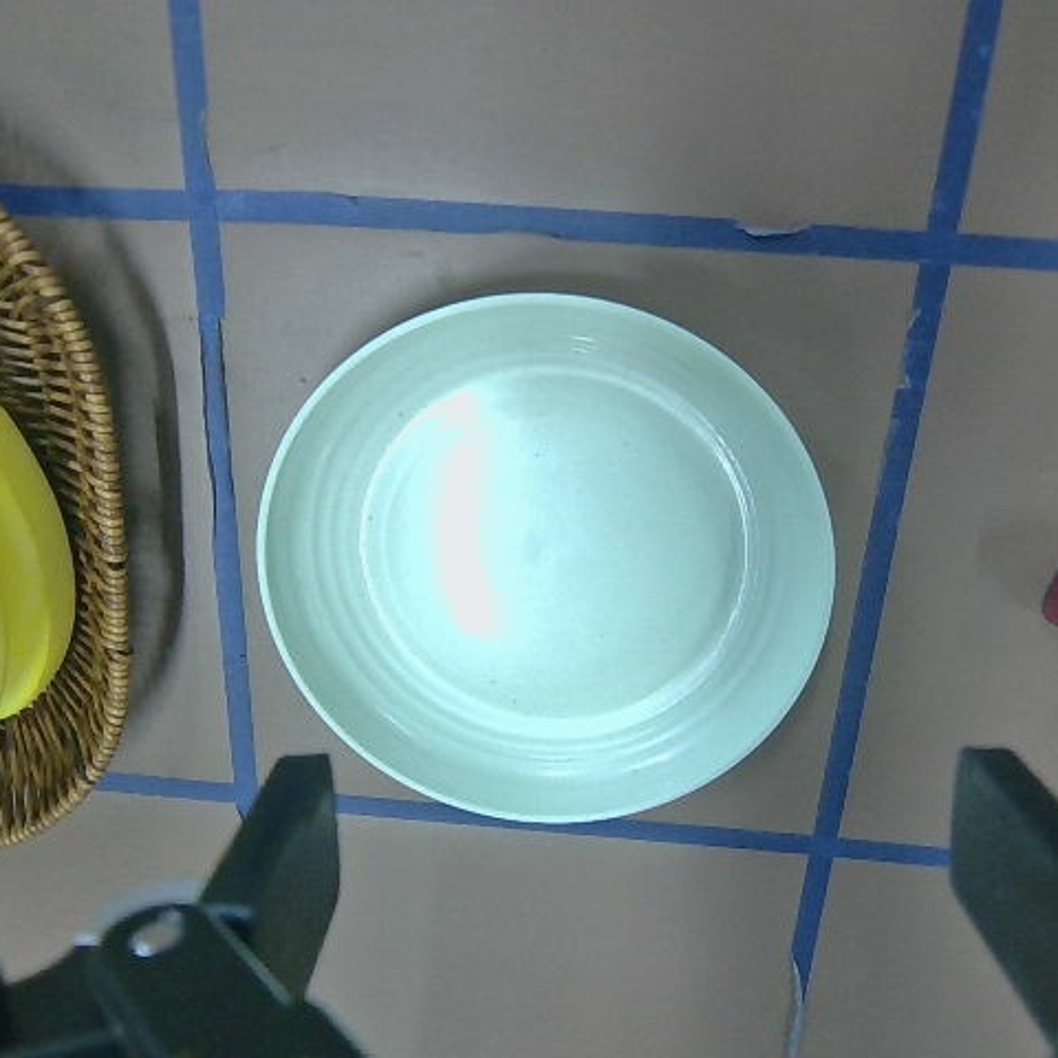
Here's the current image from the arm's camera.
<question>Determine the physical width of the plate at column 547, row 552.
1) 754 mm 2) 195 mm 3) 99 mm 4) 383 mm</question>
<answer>2</answer>
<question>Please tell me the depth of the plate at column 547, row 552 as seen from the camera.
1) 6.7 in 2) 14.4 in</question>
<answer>2</answer>
